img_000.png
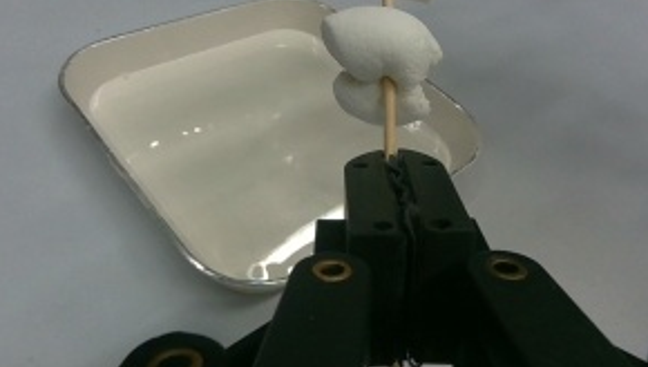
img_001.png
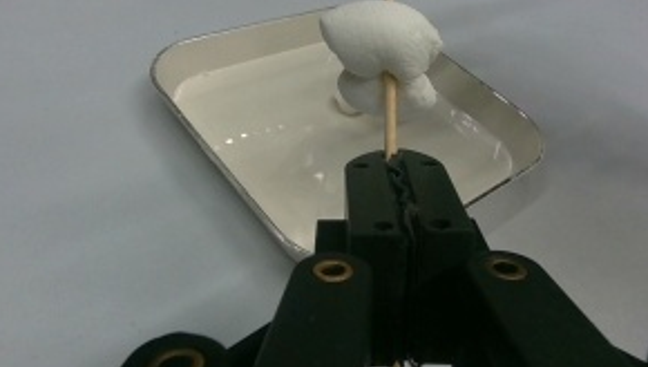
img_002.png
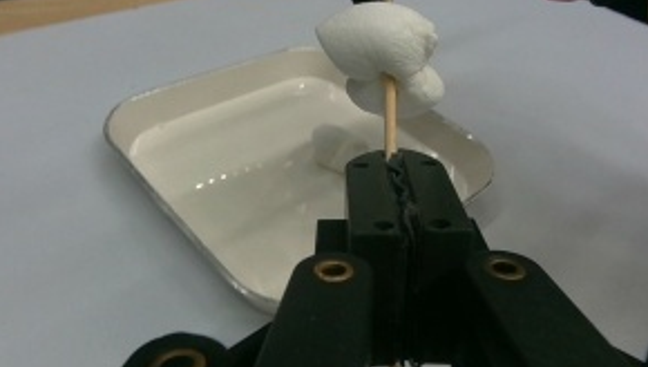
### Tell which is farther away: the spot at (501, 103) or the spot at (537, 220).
the spot at (501, 103)

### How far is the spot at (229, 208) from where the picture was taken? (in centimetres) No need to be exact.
22 cm

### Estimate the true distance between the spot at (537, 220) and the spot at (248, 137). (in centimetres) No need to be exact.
16 cm

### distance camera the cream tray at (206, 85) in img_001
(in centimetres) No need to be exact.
24 cm

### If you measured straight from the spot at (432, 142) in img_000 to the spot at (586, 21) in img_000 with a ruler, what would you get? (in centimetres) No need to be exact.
23 cm

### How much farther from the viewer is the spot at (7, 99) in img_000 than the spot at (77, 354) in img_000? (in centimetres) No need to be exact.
6 cm

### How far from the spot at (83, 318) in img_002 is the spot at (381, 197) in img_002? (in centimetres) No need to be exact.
14 cm

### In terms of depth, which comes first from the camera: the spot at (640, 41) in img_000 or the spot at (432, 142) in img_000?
the spot at (432, 142) in img_000

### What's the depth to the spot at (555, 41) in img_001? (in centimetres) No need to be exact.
35 cm

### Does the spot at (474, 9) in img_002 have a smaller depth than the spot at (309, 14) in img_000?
no

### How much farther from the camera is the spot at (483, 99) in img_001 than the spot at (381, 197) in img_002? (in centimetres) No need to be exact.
16 cm

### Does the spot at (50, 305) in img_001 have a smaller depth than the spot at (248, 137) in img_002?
yes

